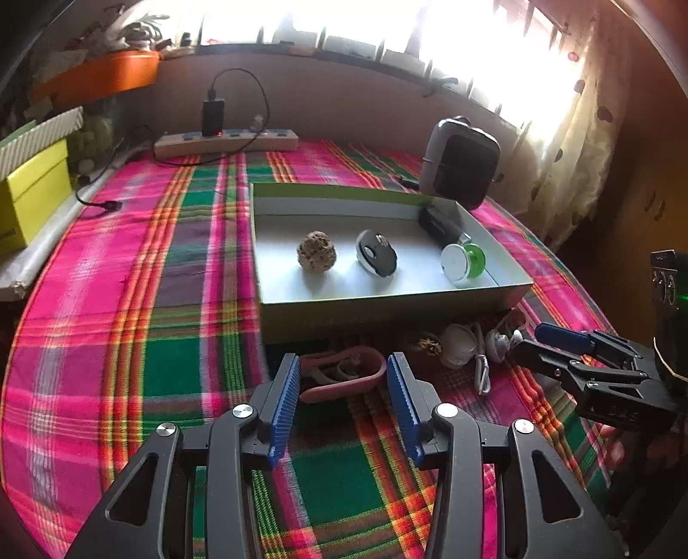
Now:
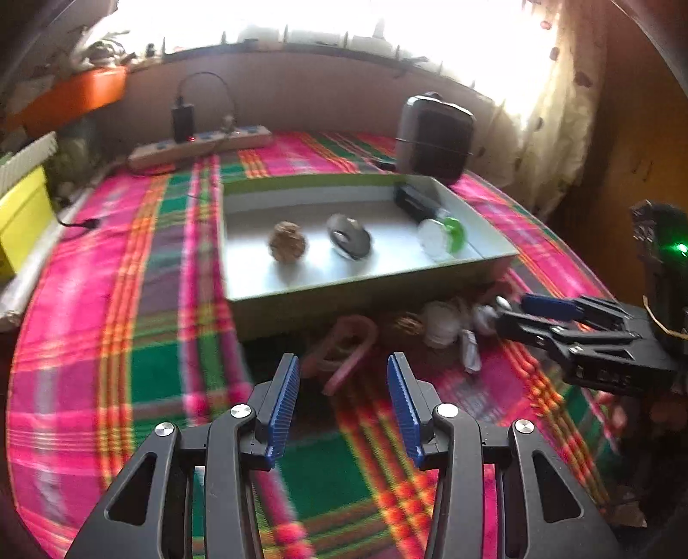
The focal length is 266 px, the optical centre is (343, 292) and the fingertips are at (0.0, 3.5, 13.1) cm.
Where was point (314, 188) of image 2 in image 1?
[342, 200]
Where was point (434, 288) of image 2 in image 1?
[453, 311]
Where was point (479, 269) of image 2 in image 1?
[495, 296]
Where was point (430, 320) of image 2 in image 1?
[448, 342]
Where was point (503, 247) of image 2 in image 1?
[518, 276]
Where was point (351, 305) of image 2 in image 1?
[376, 320]
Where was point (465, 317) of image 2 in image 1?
[481, 342]
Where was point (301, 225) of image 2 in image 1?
[330, 235]
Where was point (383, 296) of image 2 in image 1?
[405, 315]
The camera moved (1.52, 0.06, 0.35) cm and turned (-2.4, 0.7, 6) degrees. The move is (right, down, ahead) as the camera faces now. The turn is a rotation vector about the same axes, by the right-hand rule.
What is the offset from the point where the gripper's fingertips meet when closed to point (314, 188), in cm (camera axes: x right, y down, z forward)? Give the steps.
Same point in image 1: (342, 200)
Lens distortion: too large to triangulate
Estimated depth ≈ 24.6 cm
Right of the camera ≈ -2.9 cm
Down from the camera ≈ -10.2 cm
From the fingertips = (right, down, depth) - fingertips = (-2.9, -10.2, 24.6) - (0.0, 3.5, 13.1) = (-2.9, -13.7, 11.5) cm
Between the fingers? no
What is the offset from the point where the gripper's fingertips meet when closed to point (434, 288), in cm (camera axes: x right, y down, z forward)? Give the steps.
Same point in image 1: (453, 311)
Lens distortion: too large to triangulate
Estimated depth ≈ 18.0 cm
Right of the camera ≈ 6.4 cm
Down from the camera ≈ -0.3 cm
From the fingertips = (right, down, depth) - fingertips = (6.4, -0.3, 18.0) - (0.0, 3.5, 13.1) = (6.4, -3.8, 4.9) cm
Between the fingers? no
